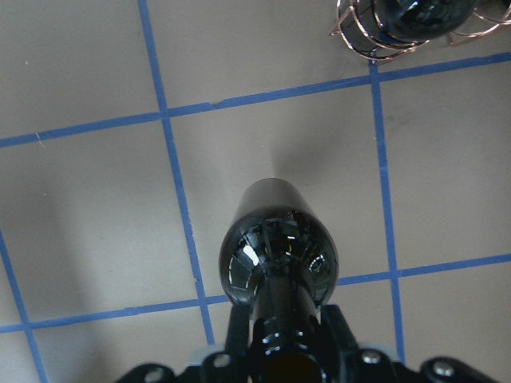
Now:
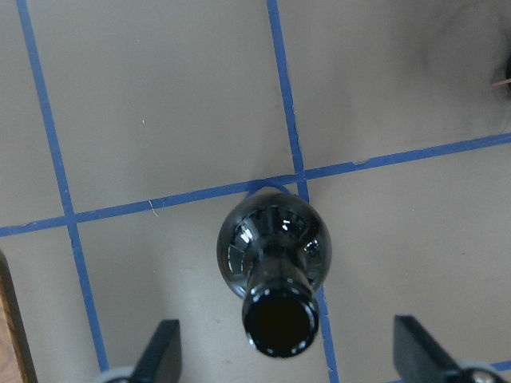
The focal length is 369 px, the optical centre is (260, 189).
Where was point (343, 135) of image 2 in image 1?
[200, 78]
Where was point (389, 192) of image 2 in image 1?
[241, 130]
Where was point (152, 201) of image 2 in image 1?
[38, 133]
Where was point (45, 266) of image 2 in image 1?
out of view
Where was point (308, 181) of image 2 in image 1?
[171, 118]
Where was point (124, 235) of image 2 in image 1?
[17, 163]
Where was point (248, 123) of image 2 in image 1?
[117, 65]
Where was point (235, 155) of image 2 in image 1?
[107, 94]
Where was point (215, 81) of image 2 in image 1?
[86, 27]
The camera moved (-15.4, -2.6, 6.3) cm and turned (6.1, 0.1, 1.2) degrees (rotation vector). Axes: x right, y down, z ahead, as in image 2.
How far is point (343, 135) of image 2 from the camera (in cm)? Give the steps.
In image 1: (200, 78)
Lens distortion: small
Corrected for the turn = (200, 78) rotated by (-6.1, -0.1, -1.2) degrees = (199, 121)
Shift in x = 199 - 343 = -144 px
Pixels from centre = 199 - 260 = -61 px
Depth = (focal length · move right - pixels from centre · move ahead) / shift = (369 · (-15.4) - (-61) · 6.3) / (-144) = (-5682.6 - (-384.3)) / (-144) = -5298.3 / (-144) = 36.8 cm
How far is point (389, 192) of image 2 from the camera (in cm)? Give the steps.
In image 1: (241, 130)
Lens distortion: small
Corrected for the turn = (241, 130) rotated by (-6.1, -0.1, -1.2) degrees = (240, 170)
Shift in x = 240 - 389 = -149 px
Pixels from centre = 240 - 260 = -20 px
Depth = (focal length · move right - pixels from centre · move ahead) / shift = (369 · (-15.4) - (-20) · 6.3) / (-149) = (-5682.6 - (-126)) / (-149) = -5556.6 / (-149) = 37.3 cm
